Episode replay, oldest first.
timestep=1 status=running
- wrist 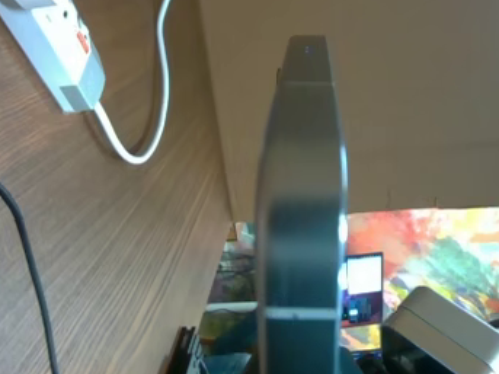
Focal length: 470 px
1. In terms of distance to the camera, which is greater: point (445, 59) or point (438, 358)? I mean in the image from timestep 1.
point (445, 59)
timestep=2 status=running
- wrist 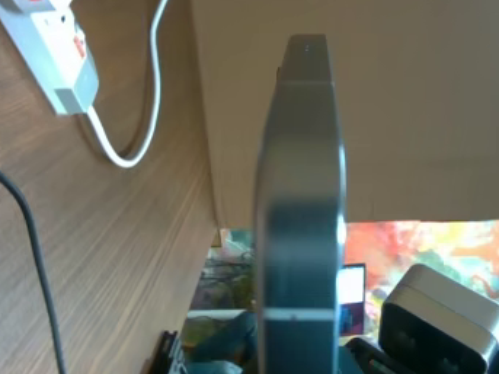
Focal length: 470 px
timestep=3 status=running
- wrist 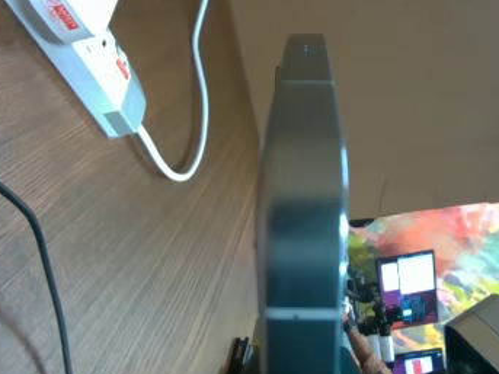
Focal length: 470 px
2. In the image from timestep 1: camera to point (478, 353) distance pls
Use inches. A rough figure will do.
6
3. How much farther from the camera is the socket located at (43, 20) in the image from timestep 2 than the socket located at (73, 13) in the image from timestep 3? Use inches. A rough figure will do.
2
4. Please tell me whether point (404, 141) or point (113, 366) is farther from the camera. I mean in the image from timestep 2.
point (404, 141)
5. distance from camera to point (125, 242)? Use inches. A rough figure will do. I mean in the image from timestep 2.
22
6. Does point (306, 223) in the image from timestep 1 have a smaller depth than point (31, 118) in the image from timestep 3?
Yes.
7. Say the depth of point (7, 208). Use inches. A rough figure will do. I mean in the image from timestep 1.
13
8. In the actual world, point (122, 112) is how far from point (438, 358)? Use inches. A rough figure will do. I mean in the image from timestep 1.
17
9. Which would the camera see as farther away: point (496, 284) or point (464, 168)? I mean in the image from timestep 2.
point (496, 284)
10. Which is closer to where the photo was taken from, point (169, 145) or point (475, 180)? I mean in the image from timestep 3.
point (169, 145)
